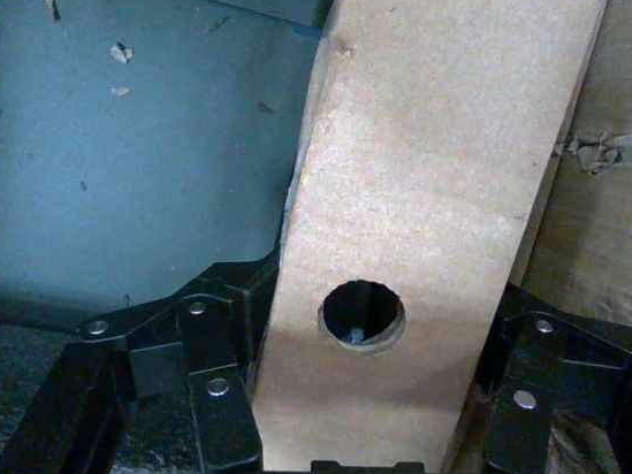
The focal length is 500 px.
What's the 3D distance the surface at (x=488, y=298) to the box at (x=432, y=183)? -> Straight line: 0.030 m.
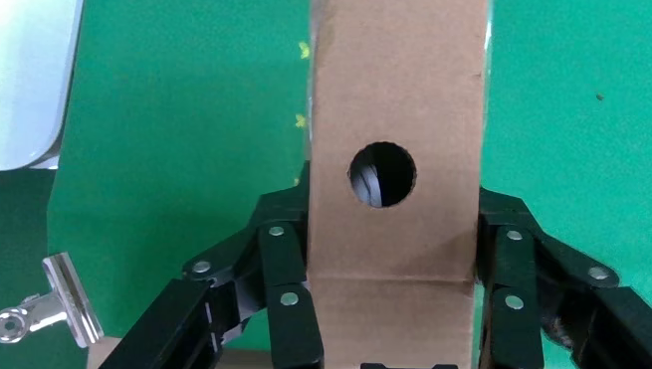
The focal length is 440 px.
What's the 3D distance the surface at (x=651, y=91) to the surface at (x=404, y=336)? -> Straight line: 0.391 m.
